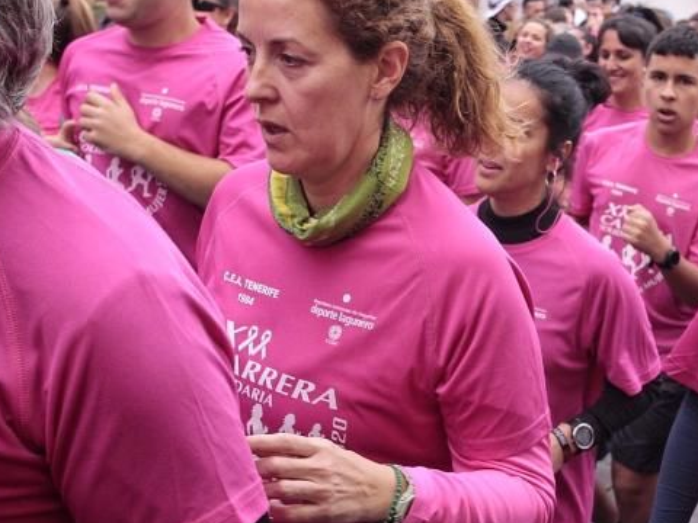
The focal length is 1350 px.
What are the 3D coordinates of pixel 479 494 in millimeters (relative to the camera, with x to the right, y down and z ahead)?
(192, 345, 1978)

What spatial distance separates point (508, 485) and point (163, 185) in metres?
2.20

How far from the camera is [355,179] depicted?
218 cm

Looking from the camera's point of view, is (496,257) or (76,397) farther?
(496,257)

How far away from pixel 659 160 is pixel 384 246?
10.4 ft

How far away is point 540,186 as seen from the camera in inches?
135

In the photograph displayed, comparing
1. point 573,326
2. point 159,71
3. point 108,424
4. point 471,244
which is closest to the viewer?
point 108,424

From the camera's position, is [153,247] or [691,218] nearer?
[153,247]

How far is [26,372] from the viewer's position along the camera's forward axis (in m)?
1.30

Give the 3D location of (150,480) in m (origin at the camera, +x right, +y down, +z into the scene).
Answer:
(-0.19, 0.21, 1.30)

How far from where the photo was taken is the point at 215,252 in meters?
2.42

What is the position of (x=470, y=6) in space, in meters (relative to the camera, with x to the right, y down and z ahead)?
(0.21, -0.44, 2.37)

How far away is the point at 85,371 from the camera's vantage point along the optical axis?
128 cm

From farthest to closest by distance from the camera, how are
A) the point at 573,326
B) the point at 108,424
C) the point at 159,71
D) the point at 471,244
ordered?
1. the point at 159,71
2. the point at 573,326
3. the point at 471,244
4. the point at 108,424

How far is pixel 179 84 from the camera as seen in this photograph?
421cm

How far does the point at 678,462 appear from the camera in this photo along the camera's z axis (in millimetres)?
2762

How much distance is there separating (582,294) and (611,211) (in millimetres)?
1760

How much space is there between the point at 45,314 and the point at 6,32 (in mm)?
276

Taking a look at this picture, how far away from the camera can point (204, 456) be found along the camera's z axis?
4.35 feet

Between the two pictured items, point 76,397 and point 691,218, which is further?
point 691,218

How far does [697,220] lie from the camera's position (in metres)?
4.92

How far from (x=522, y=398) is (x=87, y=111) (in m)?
2.11

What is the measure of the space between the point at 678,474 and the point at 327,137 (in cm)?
114
